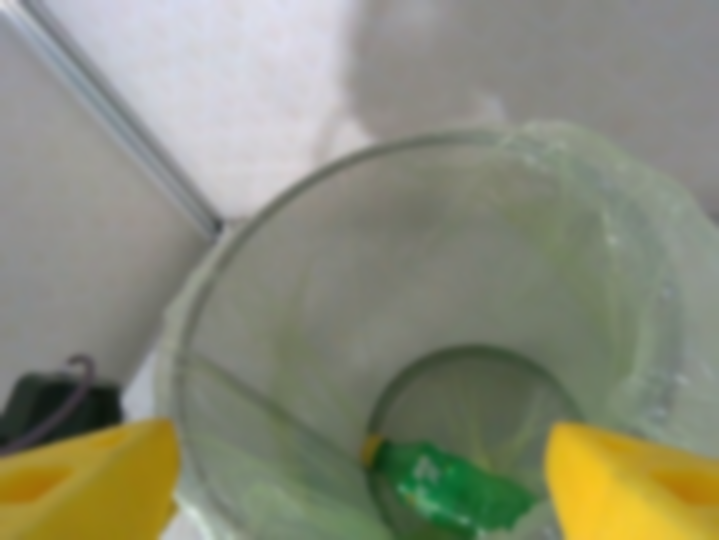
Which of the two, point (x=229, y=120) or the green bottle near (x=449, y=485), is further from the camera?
point (x=229, y=120)
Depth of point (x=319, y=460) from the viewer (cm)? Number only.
35.2
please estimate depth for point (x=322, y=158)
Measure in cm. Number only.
63.9
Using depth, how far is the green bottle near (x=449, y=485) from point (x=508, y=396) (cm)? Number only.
12.2
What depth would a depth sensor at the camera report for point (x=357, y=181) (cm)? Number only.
32.3
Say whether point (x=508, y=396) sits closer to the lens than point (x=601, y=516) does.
No.
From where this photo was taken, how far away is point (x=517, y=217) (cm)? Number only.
30.2
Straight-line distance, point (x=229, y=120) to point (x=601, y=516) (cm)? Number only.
66.5
